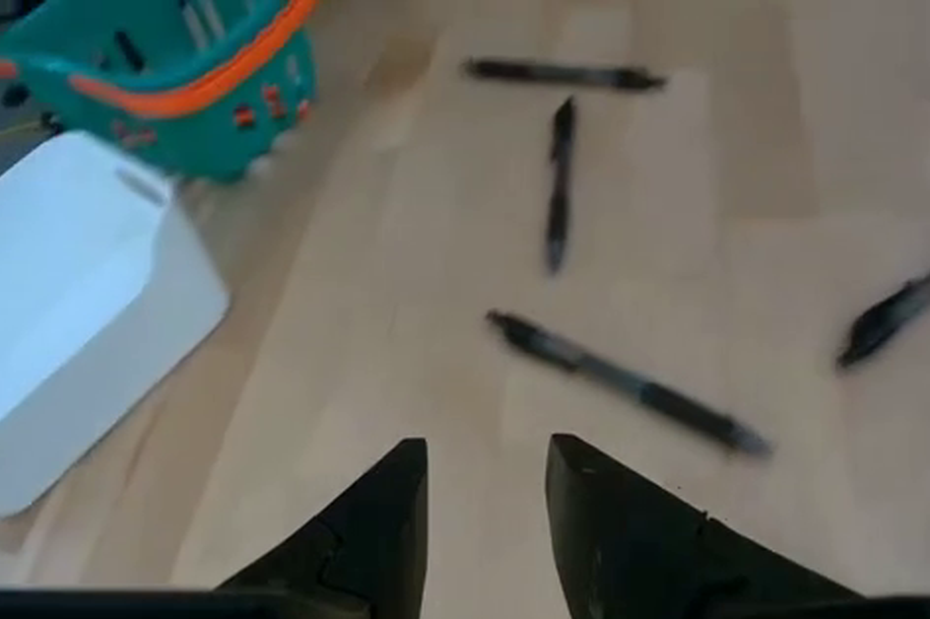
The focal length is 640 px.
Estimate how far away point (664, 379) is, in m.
0.286
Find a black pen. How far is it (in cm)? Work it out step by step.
Pixel: (531, 338)
Endpoints: (487, 318), (771, 452)
Span in the image = √((771 - 487)² + (452 - 318)²) = 314 px
Physical span ≈ 14.0 cm
Depth = focal length × physical span / span in the image = 640 × 14.0 / 314 = 28.5 cm
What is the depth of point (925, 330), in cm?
26.8
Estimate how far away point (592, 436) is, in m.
0.280
